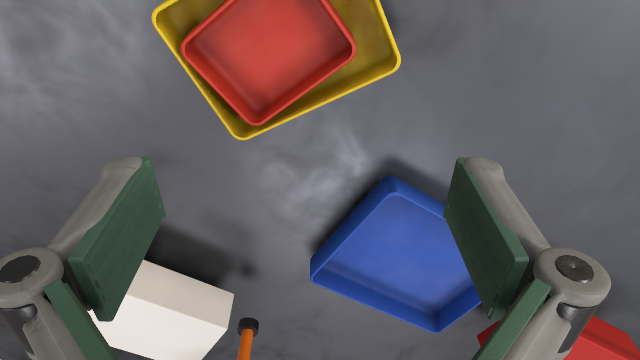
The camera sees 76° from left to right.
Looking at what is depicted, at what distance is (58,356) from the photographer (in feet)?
0.262

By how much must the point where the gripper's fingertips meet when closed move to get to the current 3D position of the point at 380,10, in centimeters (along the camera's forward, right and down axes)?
(12.8, 4.4, -11.2)

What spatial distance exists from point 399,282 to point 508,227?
0.375 meters

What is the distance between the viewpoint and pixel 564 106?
33.7 cm

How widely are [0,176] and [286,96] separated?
0.280 metres

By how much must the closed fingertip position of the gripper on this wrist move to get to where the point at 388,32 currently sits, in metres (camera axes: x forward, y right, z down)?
(0.136, 0.051, -0.101)

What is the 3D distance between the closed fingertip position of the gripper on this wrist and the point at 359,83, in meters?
0.178

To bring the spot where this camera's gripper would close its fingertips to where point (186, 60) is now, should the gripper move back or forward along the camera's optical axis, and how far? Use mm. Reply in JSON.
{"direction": "forward", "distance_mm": 145}

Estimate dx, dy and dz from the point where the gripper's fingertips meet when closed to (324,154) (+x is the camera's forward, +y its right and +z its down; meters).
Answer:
(0.226, 0.009, -0.025)

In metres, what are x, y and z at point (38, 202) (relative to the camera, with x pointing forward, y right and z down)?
(0.390, -0.270, 0.022)

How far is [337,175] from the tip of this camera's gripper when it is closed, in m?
0.240

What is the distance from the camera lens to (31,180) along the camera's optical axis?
37.5cm

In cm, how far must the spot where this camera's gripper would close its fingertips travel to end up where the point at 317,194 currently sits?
25.2

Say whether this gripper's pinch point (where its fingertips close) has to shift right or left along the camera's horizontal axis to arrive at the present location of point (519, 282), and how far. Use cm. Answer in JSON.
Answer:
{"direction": "right", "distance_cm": 5.7}

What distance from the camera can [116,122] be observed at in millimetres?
341

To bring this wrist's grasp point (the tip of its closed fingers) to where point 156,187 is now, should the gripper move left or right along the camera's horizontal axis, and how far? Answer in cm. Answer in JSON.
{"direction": "left", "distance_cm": 4.8}

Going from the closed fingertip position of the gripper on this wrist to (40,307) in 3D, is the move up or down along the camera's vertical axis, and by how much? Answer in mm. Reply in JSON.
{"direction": "down", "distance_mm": 24}

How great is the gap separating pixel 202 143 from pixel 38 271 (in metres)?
0.274

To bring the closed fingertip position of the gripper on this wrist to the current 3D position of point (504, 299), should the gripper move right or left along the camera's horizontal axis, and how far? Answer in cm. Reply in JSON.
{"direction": "right", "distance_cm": 5.2}

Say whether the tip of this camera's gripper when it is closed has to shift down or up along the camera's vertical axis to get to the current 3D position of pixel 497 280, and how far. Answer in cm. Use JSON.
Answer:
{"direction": "down", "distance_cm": 2.3}
